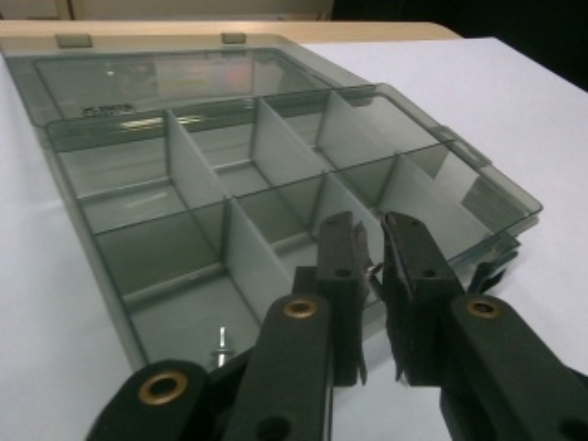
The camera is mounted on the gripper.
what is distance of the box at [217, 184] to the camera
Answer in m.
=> 0.160 meters
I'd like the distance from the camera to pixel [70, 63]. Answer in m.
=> 0.266 meters
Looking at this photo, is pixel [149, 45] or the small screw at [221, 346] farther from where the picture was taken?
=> Pixel [149, 45]
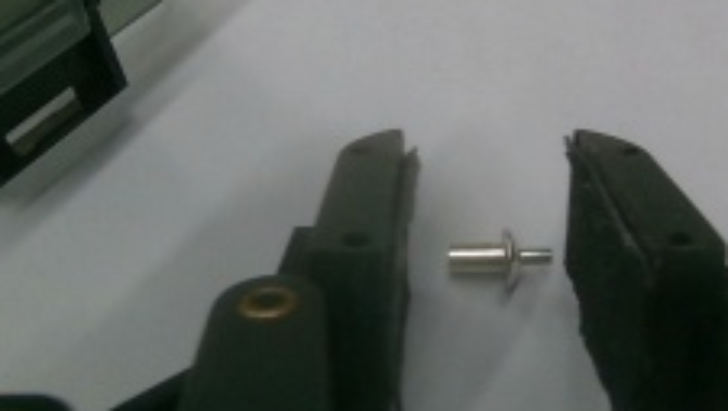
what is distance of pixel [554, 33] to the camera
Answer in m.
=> 0.147 meters
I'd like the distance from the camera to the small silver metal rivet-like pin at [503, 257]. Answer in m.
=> 0.113 meters
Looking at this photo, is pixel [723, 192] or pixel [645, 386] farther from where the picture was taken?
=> Pixel [723, 192]
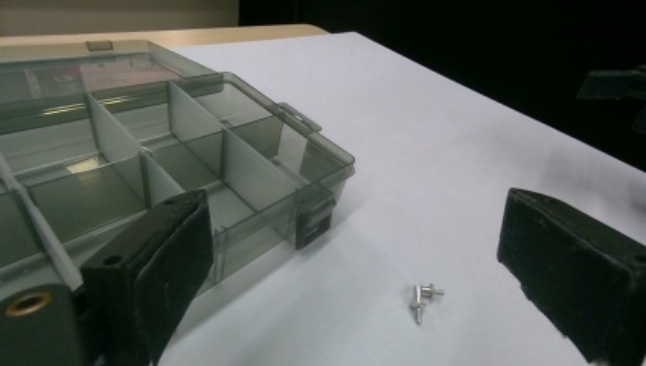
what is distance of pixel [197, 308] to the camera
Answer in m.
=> 0.151 meters
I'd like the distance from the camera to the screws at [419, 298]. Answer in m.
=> 0.182 meters
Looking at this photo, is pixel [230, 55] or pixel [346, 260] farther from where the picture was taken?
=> Pixel [230, 55]
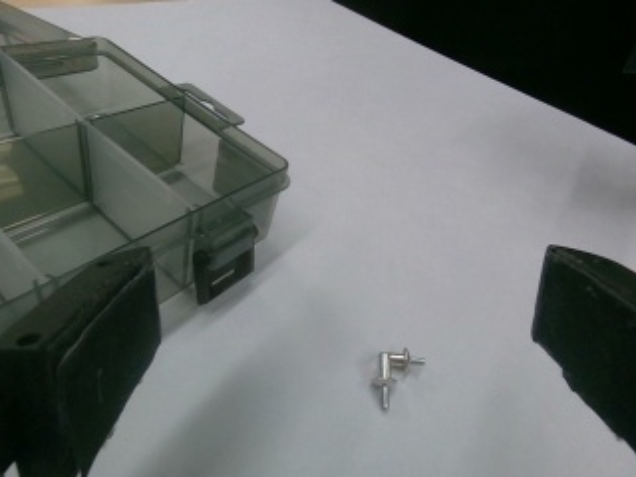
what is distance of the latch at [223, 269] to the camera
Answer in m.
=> 0.155 meters
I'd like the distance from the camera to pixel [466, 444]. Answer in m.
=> 0.152 meters
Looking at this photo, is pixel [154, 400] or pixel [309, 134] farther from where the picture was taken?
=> Pixel [309, 134]
